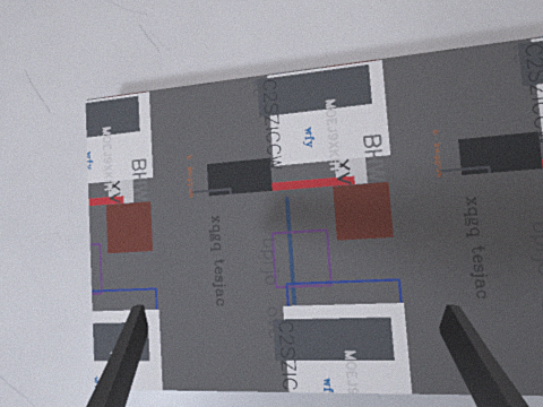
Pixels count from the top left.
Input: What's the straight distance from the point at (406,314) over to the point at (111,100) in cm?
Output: 16.3
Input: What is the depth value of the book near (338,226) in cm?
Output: 16.2
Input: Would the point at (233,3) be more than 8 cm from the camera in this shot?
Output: Yes.
